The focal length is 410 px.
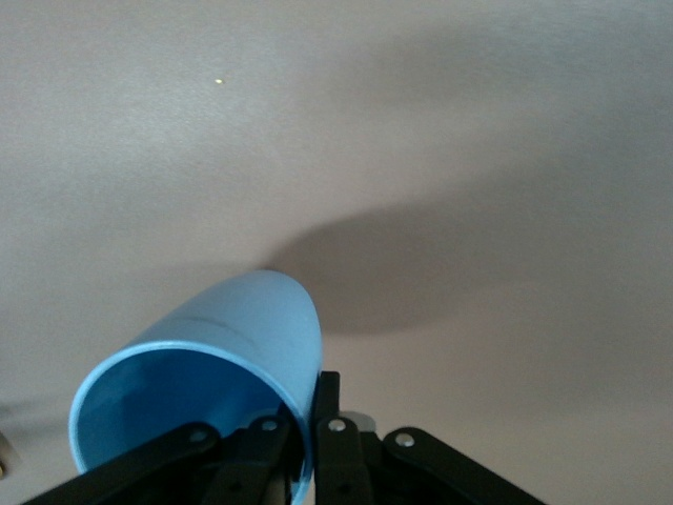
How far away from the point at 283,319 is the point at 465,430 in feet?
0.622

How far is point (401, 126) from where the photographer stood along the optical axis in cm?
20.8

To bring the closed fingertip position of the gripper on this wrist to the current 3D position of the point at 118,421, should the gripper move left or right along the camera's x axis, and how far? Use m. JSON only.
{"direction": "left", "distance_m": 0.072}

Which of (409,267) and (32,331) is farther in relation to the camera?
(32,331)

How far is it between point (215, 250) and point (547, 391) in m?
0.232

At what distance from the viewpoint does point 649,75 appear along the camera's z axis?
196 millimetres

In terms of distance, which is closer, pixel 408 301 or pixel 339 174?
pixel 339 174

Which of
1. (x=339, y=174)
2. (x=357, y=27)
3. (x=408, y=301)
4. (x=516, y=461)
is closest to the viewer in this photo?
(x=357, y=27)

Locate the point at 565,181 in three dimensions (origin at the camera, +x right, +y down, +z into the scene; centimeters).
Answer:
(12.0, -4.0, 21.6)

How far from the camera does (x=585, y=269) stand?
0.234 metres

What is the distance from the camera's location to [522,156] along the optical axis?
212 millimetres

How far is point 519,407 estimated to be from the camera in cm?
27.3

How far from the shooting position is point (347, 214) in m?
0.227

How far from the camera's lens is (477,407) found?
27.4 centimetres

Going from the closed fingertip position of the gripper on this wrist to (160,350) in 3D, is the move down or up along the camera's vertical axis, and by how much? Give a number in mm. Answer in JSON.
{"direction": "up", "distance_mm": 21}

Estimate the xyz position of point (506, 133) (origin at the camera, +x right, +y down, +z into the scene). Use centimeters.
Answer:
(8.5, -6.3, 20.8)

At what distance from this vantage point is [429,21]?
7.48 inches

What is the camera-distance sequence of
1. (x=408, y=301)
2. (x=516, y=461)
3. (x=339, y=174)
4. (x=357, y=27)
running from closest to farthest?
(x=357, y=27)
(x=339, y=174)
(x=408, y=301)
(x=516, y=461)

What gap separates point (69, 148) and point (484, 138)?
0.220 meters

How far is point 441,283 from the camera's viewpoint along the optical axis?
0.790 ft

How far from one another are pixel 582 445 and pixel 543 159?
0.207 m

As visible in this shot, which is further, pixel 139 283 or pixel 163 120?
pixel 139 283

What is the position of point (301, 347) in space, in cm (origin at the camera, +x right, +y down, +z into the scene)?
(-1.5, 3.4, 15.4)

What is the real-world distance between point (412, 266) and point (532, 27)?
0.433 ft

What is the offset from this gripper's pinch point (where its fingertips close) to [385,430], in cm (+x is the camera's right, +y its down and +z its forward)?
(4.2, 6.0, 12.1)

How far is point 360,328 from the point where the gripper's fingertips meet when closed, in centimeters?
9.5

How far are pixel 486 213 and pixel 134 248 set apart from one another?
0.204 meters
